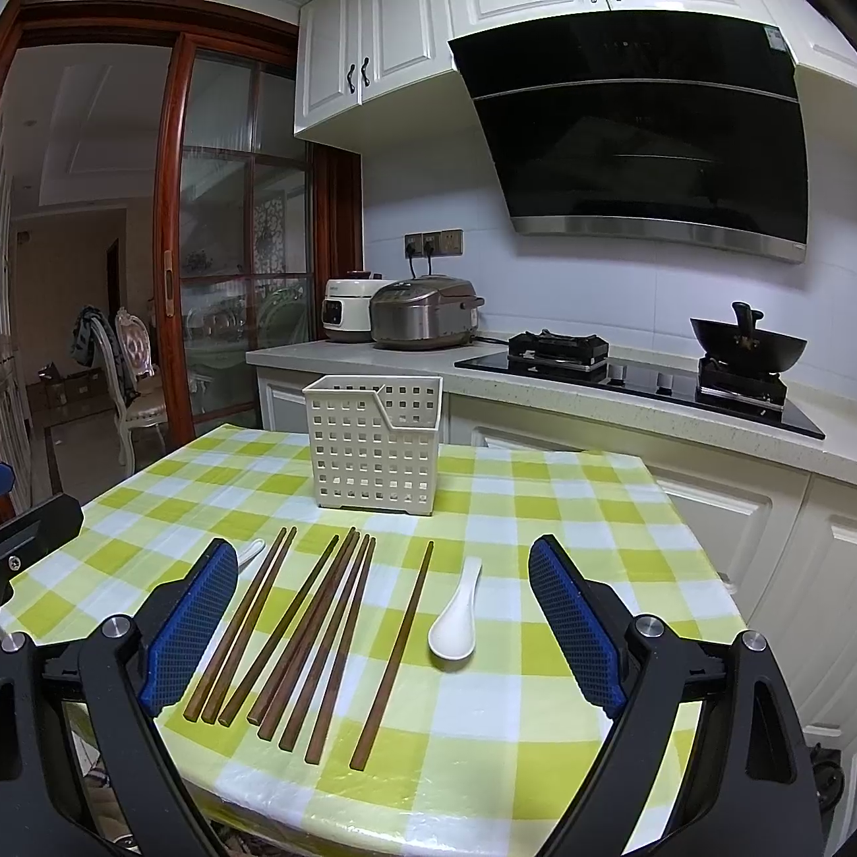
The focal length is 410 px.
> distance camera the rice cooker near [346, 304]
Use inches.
about 52.0 inches
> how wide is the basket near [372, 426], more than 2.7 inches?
yes
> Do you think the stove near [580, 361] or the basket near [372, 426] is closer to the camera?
the basket
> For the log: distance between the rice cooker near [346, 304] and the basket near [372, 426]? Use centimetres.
about 98.6 centimetres
